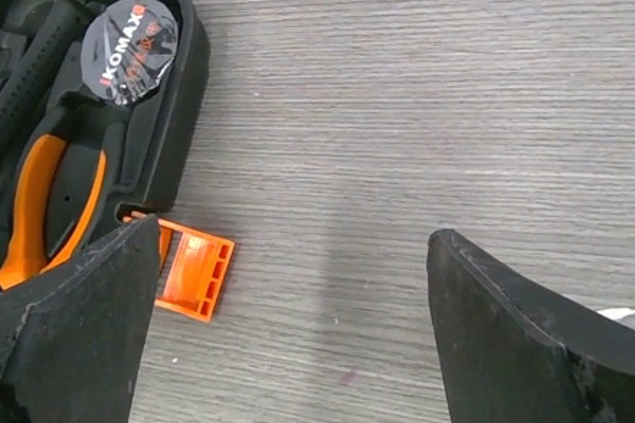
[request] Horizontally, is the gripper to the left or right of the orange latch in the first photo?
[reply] Right.
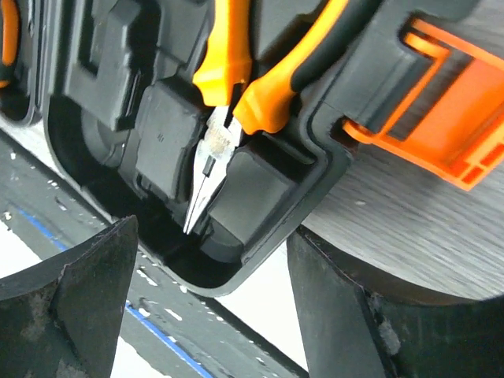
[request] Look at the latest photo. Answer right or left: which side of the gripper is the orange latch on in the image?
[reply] Right.
